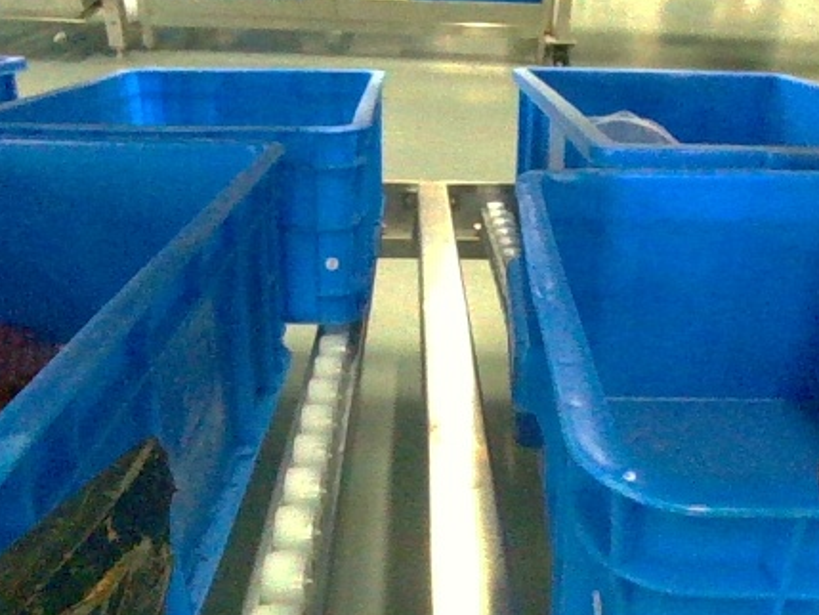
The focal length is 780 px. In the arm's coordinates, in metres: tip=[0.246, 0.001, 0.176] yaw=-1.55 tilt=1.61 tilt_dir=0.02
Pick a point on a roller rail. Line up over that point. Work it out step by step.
Roller rail: at (291, 530)
Spot straight below the gripper: below the picture
Gap right in the picture ≈ -0.086 m
Gap up in the picture ≈ 0.234 m
Picture right, in the arm's axes = (cos(yaw), sin(yaw)) = (cos(-1.55), sin(-1.55)) = (0.021, -1.000)
Picture up, in the arm's axes = (-sin(yaw), cos(yaw)) = (1.000, 0.021)
Move = gap right × picture right + gap up × picture up = -0.086 × (0.021, -1.000) + 0.234 × (1.000, 0.021) = (0.232, 0.091) m
Goal = tip + move = (0.246, 0.001) + (0.232, 0.091) = (0.478, 0.092) m
Distance to move = √(0.232² + 0.091²) = 0.249 m
Lined up to begin with (within 0.02 m)? 0.249 ≥ 0.02, so no
